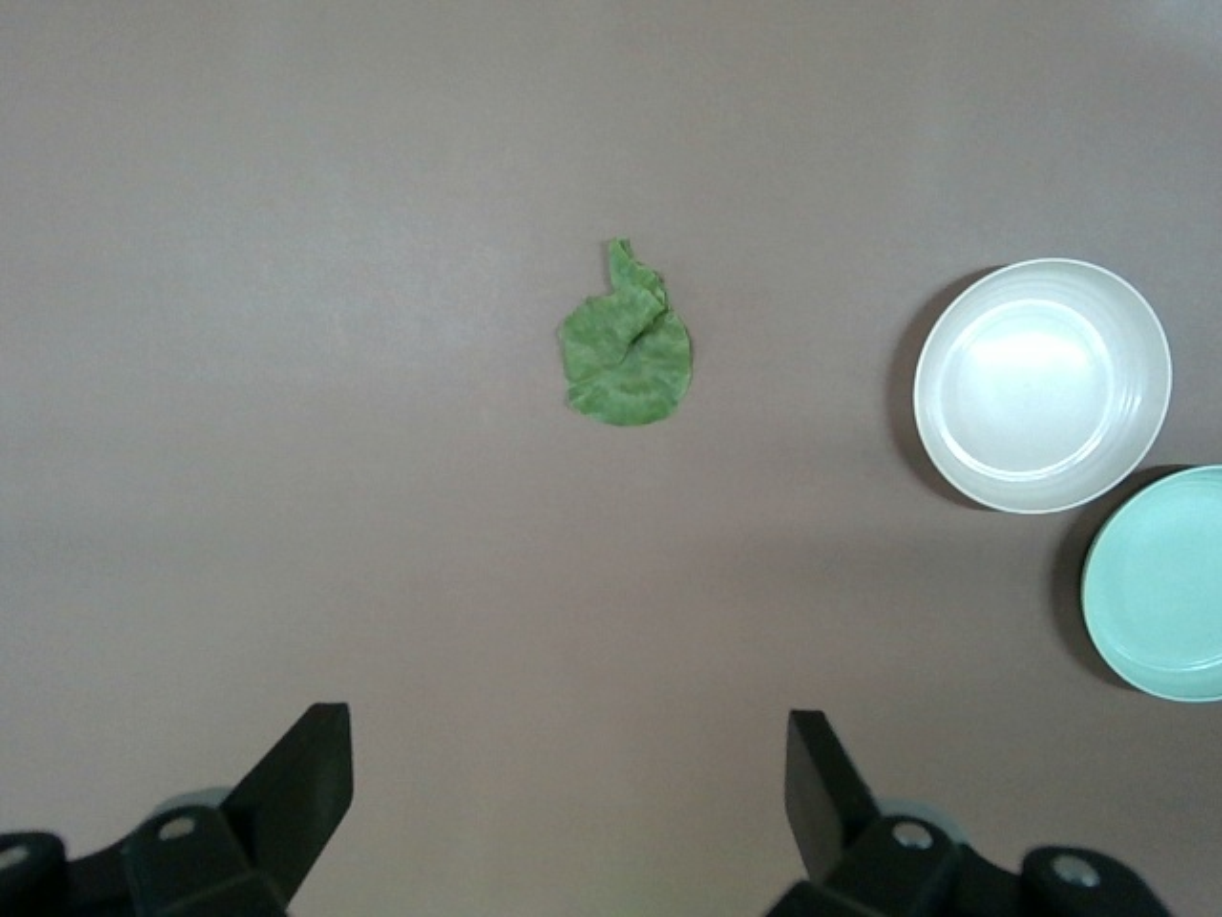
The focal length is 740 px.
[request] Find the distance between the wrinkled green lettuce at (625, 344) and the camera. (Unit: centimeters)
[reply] around 58.3 centimeters
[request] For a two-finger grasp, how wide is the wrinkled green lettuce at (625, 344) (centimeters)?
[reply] around 9.7 centimeters
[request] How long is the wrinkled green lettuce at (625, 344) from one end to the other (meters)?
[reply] around 0.145 meters
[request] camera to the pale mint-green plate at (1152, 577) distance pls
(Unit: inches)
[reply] around 23.9 inches
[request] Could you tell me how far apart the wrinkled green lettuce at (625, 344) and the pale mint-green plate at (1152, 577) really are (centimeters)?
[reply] around 47.5 centimeters
